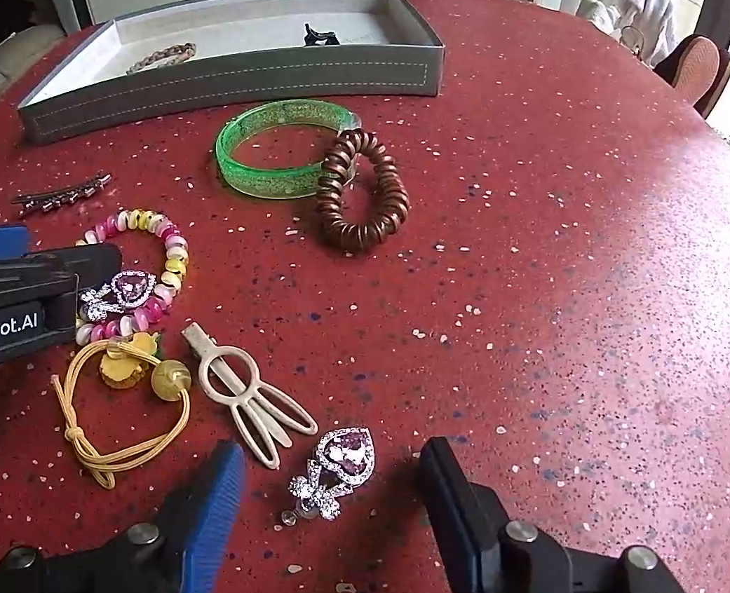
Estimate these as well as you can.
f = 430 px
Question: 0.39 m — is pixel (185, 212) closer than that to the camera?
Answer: Yes.

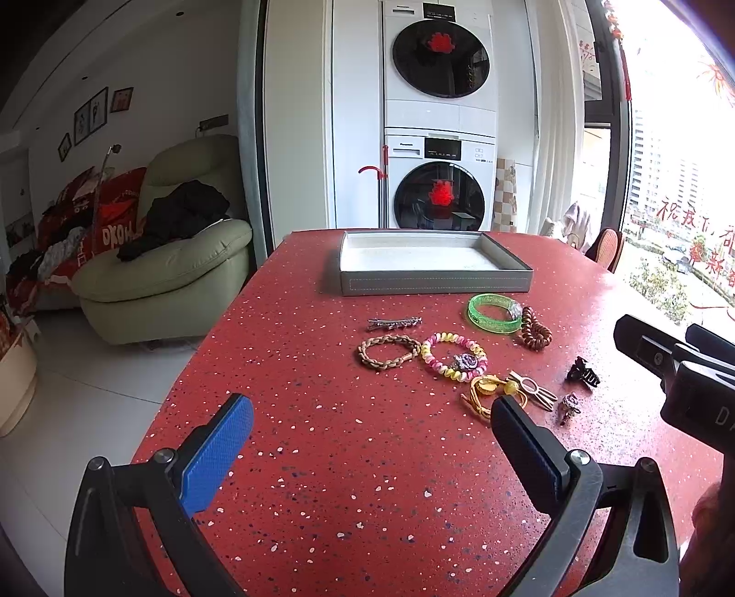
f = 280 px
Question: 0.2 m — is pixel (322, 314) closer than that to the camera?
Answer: No.

